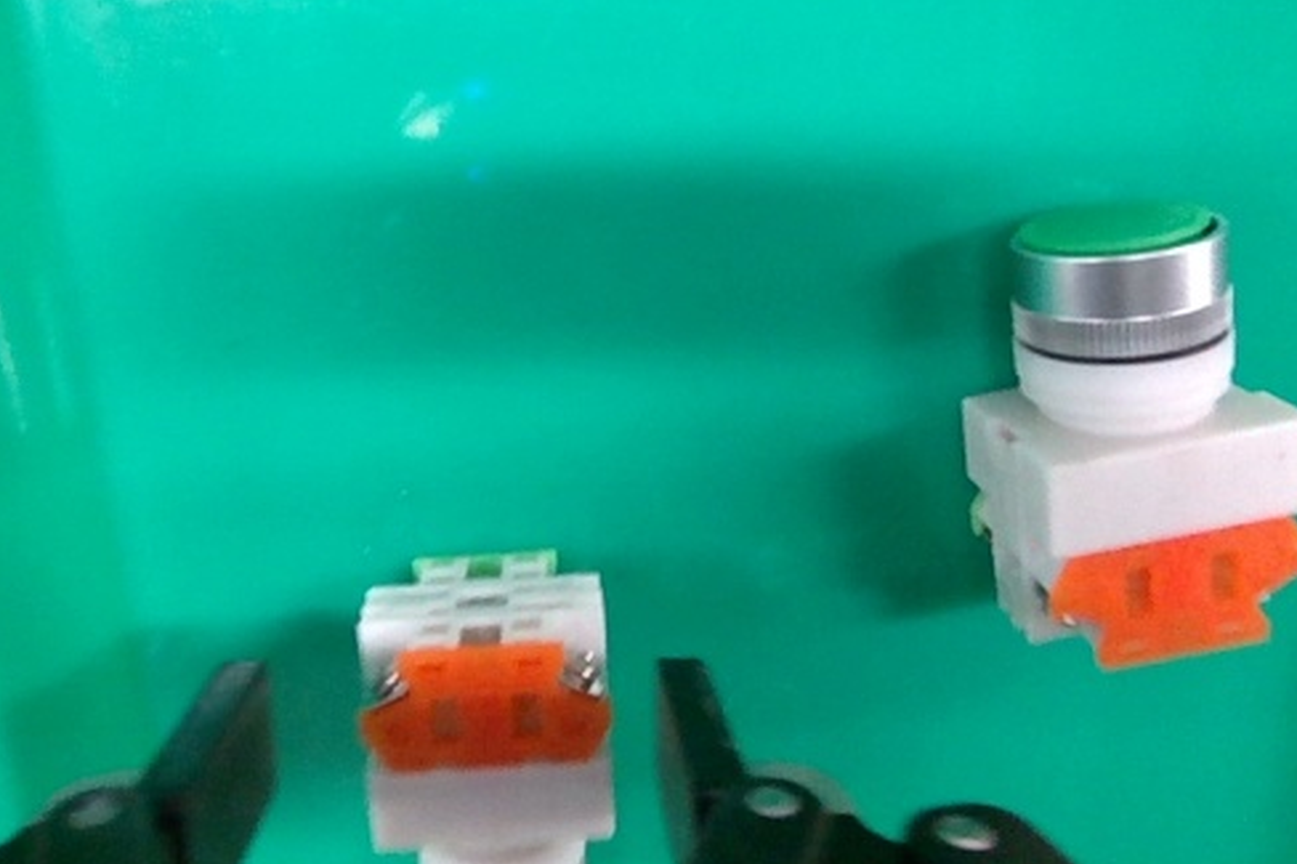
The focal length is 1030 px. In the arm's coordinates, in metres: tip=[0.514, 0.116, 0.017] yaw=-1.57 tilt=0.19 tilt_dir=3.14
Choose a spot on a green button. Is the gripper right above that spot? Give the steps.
Green button: pixel (1114, 227)
Going straight down, the gripper lands at: (464, 754)
Offset right in the image ≈ 0.095 m
Offset up in the image ≈ 0.082 m
Image right, in the arm's axes = (cos(yaw), sin(yaw)) = (cos(-1.57), sin(-1.57)) = (0.001, -1.000)
Image up, in the arm's axes = (-sin(yaw), cos(yaw)) = (1.000, 0.001)
Move = offset right × image right + offset up × image up = 0.095 × (0.001, -1.000) + 0.082 × (1.000, 0.001) = (0.082, -0.095) m
Target = tip + move = (0.514, 0.116) + (0.082, -0.095) = (0.596, 0.021) m
Distance to move = √(0.082² + (-0.095)²) = 0.125 m
Lined up (within 0.02 m)? 0.125 ≥ 0.02, so no
